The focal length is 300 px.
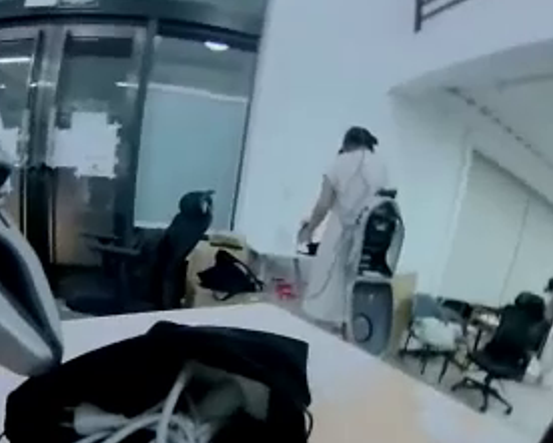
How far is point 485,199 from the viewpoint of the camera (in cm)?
360.0

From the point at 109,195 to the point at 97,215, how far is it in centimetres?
20.4

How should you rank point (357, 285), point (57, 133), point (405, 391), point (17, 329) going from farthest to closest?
point (57, 133), point (357, 285), point (405, 391), point (17, 329)

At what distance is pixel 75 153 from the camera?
235.9 centimetres

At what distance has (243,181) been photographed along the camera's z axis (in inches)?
105.12

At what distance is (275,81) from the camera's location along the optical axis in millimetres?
2581

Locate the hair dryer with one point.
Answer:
(227, 397)

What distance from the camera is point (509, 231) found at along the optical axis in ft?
12.611

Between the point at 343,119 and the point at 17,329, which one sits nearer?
the point at 17,329

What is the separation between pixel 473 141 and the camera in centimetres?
329.1

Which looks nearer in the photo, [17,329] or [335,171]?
[17,329]

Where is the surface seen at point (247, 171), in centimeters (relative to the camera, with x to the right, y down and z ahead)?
(-23.2, -41.3, 257.7)

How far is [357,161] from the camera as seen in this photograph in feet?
5.812

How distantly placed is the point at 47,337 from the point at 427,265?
11.516 feet

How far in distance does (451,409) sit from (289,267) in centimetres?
195.3

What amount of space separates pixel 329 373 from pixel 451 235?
3.402 meters

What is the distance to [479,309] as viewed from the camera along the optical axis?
3888 mm

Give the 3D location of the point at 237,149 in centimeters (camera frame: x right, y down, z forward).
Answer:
(-33.9, -65.3, 282.5)
